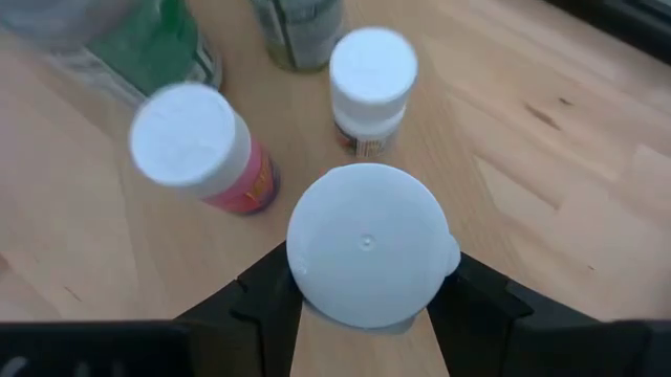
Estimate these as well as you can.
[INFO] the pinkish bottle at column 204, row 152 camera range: 11.3 centimeters
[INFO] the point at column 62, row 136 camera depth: 25.5 centimeters
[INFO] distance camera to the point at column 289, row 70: 20.4 centimeters
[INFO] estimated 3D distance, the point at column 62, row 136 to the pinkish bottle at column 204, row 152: 21.8 centimeters
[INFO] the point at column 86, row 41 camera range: 12.3 centimeters
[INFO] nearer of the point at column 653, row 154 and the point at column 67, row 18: The point at column 67, row 18
